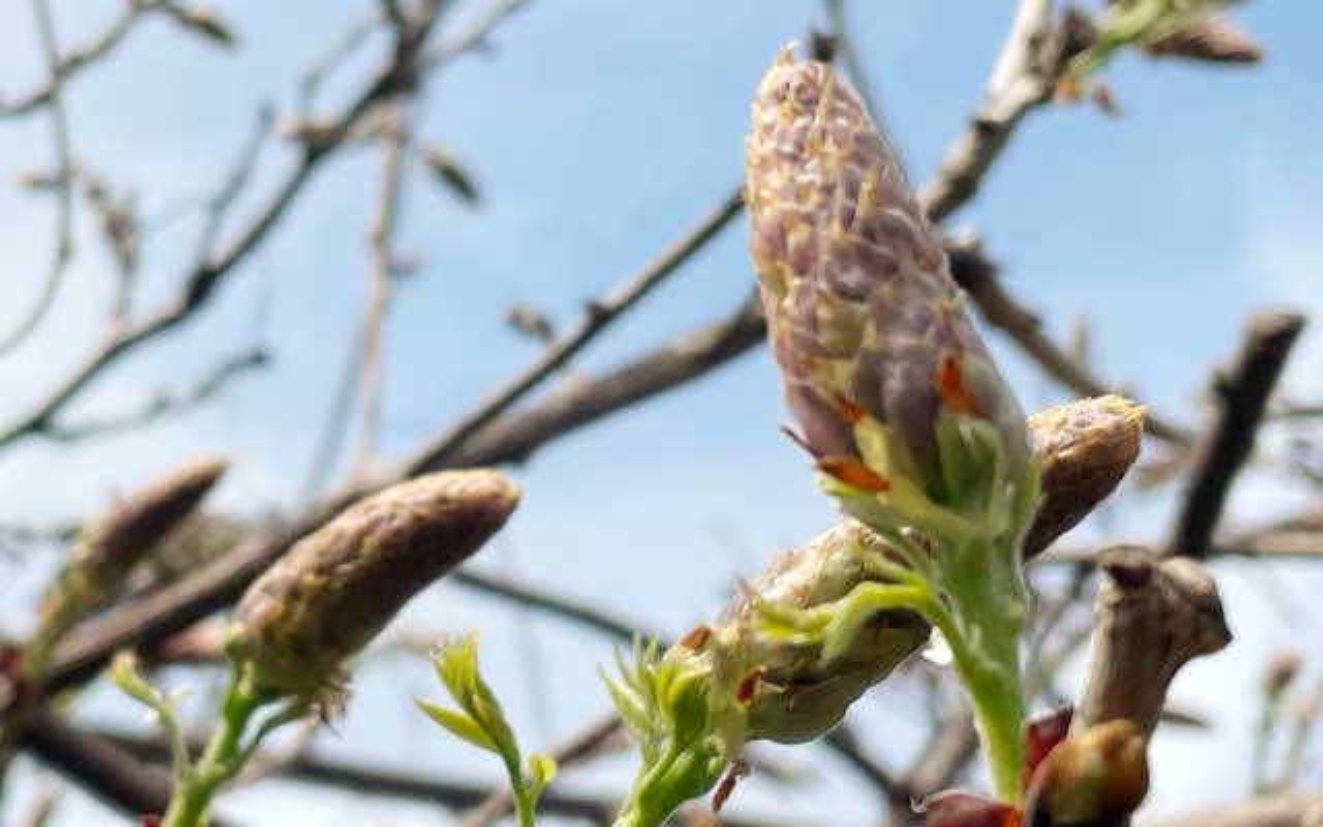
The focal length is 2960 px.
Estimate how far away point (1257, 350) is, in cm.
34.9
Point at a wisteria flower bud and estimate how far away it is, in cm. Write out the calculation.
Location: (863, 298)
Edge pixels: (776, 63), (941, 505)
Apparent span = √((941 − 776)² + (505 − 63)²) = 472 px
Physical span ≈ 3.4 cm
Distance from the camera = focal length × physical span / apparent span = 2960 × 3.4 / 472 = 21.3 cm
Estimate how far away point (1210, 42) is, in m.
0.407
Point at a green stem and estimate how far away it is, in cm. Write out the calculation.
Location: (991, 652)
Edge pixels: (976, 544), (1007, 801)
Apparent span = √((1007 − 976)² + (801 − 544)²) = 259 px
Physical span ≈ 1.8 cm
Distance from the camera = focal length × physical span / apparent span = 2960 × 1.8 / 259 = 20.6 cm
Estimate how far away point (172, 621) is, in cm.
41.8
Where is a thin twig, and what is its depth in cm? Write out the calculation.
Location: (381, 278)
Edge pixels: (360, 472), (397, 100)
Apparent span = √((397 − 360)² + (472 − 100)²) = 374 px
Physical span ≈ 6.9 cm
Distance from the camera = focal length × physical span / apparent span = 2960 × 6.9 / 374 = 54.6 cm
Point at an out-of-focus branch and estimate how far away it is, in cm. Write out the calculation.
Location: (265, 546)
Edge pixels: (42, 689), (755, 311)
Apparent span = √((755 − 42)² + (689 − 311)²) = 807 px
Physical span ≈ 11.3 cm
Distance from the camera = focal length × physical span / apparent span = 2960 × 11.3 / 807 = 41.4 cm
